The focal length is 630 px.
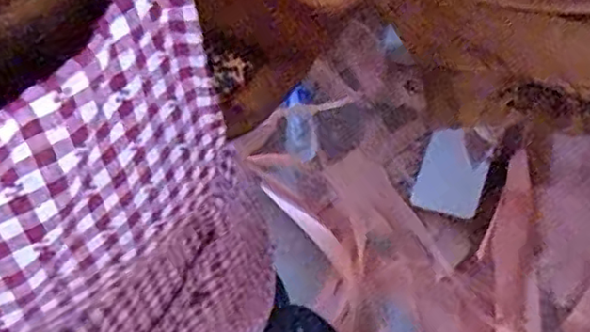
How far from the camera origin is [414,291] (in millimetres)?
1200

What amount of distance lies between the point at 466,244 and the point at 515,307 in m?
0.15

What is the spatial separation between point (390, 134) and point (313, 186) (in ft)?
0.69

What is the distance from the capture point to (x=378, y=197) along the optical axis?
1.30m

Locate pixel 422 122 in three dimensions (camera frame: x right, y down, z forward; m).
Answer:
(0.278, -0.093, 1.337)

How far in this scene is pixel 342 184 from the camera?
4.325 feet

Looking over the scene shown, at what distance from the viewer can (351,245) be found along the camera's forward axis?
4.111 feet

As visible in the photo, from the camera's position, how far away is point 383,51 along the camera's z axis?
140.0cm

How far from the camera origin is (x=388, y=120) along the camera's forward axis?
4.524 ft

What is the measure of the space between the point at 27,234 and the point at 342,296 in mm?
1063

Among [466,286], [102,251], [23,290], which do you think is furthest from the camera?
[466,286]

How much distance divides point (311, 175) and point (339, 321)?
0.983ft

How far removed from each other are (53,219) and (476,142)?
1174mm

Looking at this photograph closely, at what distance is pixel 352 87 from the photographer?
1415 millimetres

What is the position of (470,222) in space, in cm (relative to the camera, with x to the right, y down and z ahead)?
(35.3, 11.4, 122.9)

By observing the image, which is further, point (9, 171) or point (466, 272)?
point (466, 272)

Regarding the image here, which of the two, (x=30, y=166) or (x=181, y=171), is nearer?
(x=30, y=166)

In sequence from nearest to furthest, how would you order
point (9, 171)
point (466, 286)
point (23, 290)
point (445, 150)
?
1. point (9, 171)
2. point (23, 290)
3. point (466, 286)
4. point (445, 150)

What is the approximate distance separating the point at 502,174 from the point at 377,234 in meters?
0.28

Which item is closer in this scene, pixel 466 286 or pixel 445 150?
pixel 466 286

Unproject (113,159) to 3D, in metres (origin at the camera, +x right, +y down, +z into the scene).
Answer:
(-0.056, -0.003, 0.207)

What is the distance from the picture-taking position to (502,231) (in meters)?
1.20

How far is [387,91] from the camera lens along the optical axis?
4.585 ft
